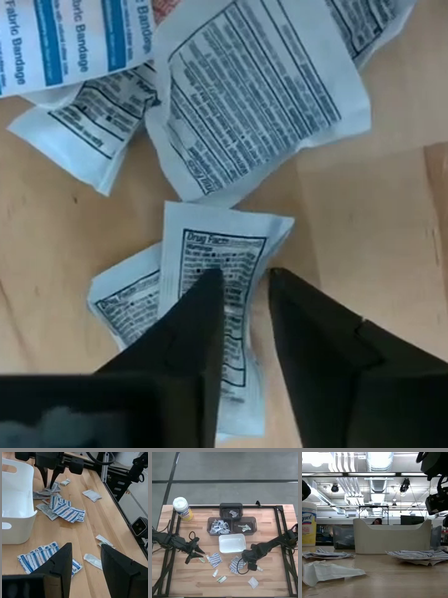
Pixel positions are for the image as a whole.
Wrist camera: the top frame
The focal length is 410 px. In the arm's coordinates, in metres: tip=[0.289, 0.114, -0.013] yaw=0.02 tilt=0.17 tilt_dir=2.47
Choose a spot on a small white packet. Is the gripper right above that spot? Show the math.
Small white packet: pixel (237, 259)
Where the gripper would land: (258, 291)
Error right in the image ≈ -0.006 m
Error up in the image ≈ 0.010 m
Image right, in the arm's axes = (cos(yaw), sin(yaw)) = (cos(0.02), sin(0.02)) = (1.000, 0.020)
Image up, in the arm's axes = (-sin(yaw), cos(yaw)) = (-0.020, 1.000)
Move = error right × image right + error up × image up = -0.006 × (1.000, 0.020) + 0.010 × (-0.020, 1.000) = (-0.006, 0.010) m
Goal = tip + move = (0.289, 0.114) + (-0.006, 0.010) = (0.283, 0.124) m
Distance to move = √((-0.006)² + 0.010²) = 0.012 m
Lined up (within 0.02 m)? 0.012 < 0.02, so yes
